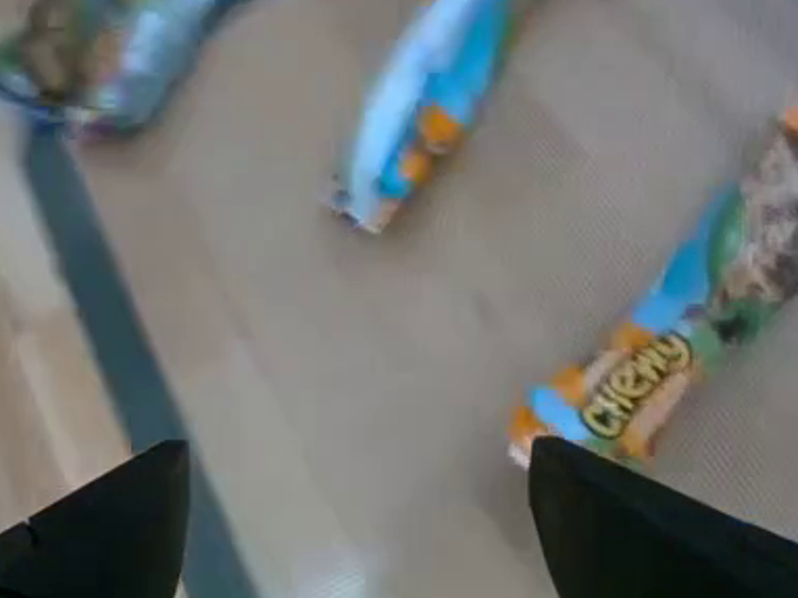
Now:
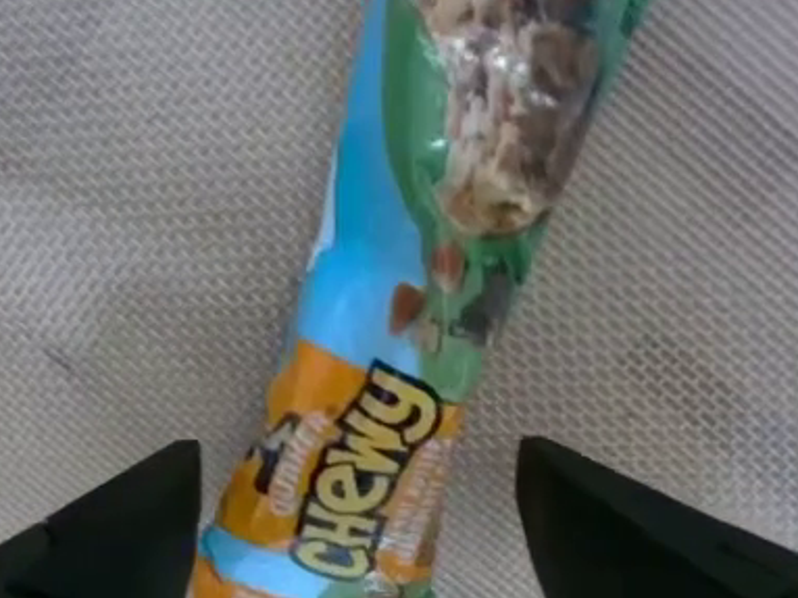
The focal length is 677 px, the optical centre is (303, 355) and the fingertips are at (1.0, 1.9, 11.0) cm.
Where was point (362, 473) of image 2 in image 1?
[639, 376]
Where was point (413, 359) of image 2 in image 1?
[688, 331]
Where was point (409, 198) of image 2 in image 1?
[710, 270]
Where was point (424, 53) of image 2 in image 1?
[737, 219]
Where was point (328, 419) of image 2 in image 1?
[630, 349]
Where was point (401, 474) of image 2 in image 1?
[658, 384]
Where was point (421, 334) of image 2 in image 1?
[695, 323]
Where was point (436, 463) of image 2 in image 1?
[680, 386]
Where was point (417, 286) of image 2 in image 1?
[702, 305]
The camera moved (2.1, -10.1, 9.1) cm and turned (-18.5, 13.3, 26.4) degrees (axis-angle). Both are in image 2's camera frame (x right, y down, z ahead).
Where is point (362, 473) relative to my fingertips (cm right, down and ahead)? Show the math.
Same point in image 1: (639, 376)
Lens distortion: small
With the camera's turn undone = (639, 376) rotated by (18.5, -13.3, -26.4) degrees = (407, 47)
Disparity in y = 47 − 473 = -426 px
Pixels from centre = 47 − 355 = -308 px
Depth = (focal length × move down − pixels from centre × move ahead) / disparity = (677 × (-10.1) − (-308) × 9.1) / (-426) = (-6837.7 − (-2802.8)) / (-426) = -4034.9 / (-426) = 9.5 cm
Right of the camera = (x − centre x) × depth / focal length = (362 − 303) × 9.5 / 677 = 0.8 cm
Down from the camera = (y − centre y) × depth / focal length = (473 − 355) × 9.5 / 677 = 1.7 cm
From the fingertips = (right, down, depth) − fingertips = (0.8, 1.7, 9.5) − (1.0, 1.9, 11.0) = (-0.2, -0.2, -1.5) cm
Between the fingers? yes
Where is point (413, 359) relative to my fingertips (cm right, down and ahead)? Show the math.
Same point in image 1: (688, 331)
Lens distortion: small
With the camera's turn undone = (688, 331) rotated by (18.5, -13.3, -26.4) degrees = (433, -19)
Disparity in y = -19 − 359 = -378 px
Pixels from centre = -19 − 355 = -374 px
Depth = (focal length × move down − pixels from centre × move ahead) / disparity = (677 × (-10.1) − (-374) × 9.1) / (-378) = (-6837.7 − (-3403.4)) / (-378) = -3434.3 / (-378) = 9.1 cm
Right of the camera = (x − centre x) × depth / focal length = (413 − 303) × 9.1 / 677 = 1.5 cm
Down from the camera = (y − centre y) × depth / focal length = (359 − 355) × 9.1 / 677 = 0.1 cm
From the fingertips = (right, down, depth) − fingertips = (1.5, 0.1, 9.1) − (1.0, 1.9, 11.0) = (0.5, -1.8, -1.9) cm
Between the fingers? no
